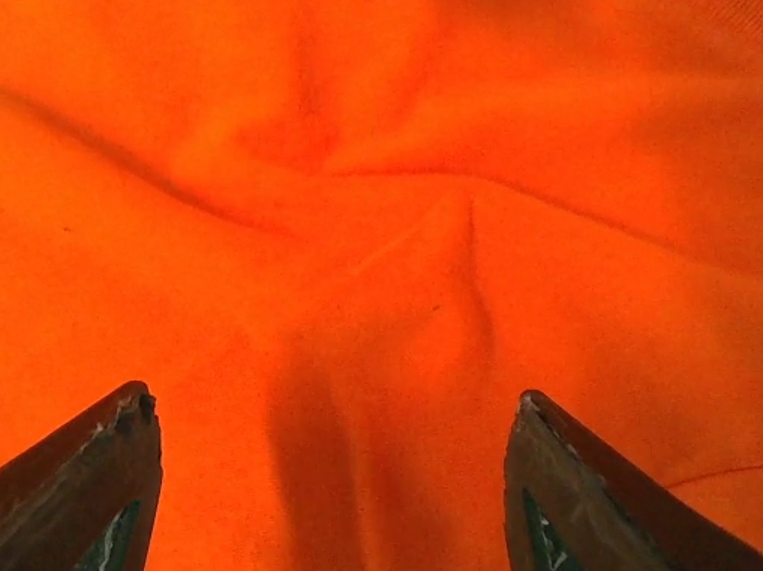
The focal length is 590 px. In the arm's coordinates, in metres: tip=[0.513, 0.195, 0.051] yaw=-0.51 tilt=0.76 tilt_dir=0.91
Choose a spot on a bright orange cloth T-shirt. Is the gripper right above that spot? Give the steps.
Bright orange cloth T-shirt: pixel (206, 156)
Going straight down, the gripper lands at: (317, 399)
Offset right in the image ≈ -0.026 m
Offset up in the image ≈ 0.054 m
Image right, in the arm's axes = (cos(yaw), sin(yaw)) = (cos(-0.51), sin(-0.51)) = (0.873, -0.488)
Image up, in the arm's axes = (-sin(yaw), cos(yaw)) = (0.488, 0.873)
Move = offset right × image right + offset up × image up = -0.026 × (0.873, -0.488) + 0.054 × (0.488, 0.873) = (0.004, 0.060) m
Target = tip + move = (0.513, 0.195) + (0.004, 0.060) = (0.517, 0.255) m
Distance to move = √(0.004² + 0.060²) = 0.060 m
Lined up (within 0.02 m)? 0.060 ≥ 0.02, so no
